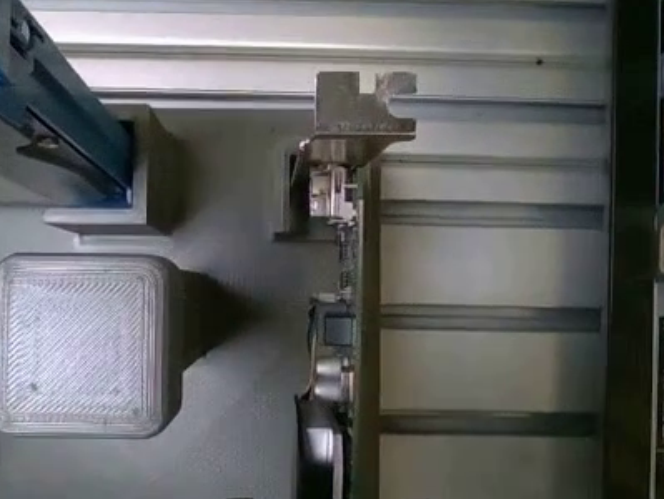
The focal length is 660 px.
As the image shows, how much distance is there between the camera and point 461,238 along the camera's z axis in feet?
0.825

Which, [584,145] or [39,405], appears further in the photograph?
[584,145]

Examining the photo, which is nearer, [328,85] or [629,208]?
[328,85]

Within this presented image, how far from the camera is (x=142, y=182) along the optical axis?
0.197 m

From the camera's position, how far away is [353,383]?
16.3cm

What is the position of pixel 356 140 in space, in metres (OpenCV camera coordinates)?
(0.005, -0.022, 0.132)

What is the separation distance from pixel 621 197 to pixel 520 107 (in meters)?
0.050

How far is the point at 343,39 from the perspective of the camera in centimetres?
25.3

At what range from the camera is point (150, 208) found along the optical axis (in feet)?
0.665

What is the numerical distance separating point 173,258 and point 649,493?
0.620 ft

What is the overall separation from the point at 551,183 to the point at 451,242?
4.4 cm

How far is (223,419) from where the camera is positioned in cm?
23.3

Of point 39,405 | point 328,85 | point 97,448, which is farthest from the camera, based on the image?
point 97,448

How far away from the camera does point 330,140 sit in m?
0.130

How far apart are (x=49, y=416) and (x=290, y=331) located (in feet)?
0.477

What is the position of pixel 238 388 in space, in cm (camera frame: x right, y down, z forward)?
(-3.4, 5.0, 23.4)

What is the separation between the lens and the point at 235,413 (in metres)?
0.233

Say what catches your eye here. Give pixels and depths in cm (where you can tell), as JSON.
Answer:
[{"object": "grey tray", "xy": [230, 358], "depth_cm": 23.5}, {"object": "case wall", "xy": [631, 195], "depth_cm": 24.3}, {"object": "gpu", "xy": [361, 358]}, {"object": "grey ribbed block", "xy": [82, 346], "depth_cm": 9.5}]
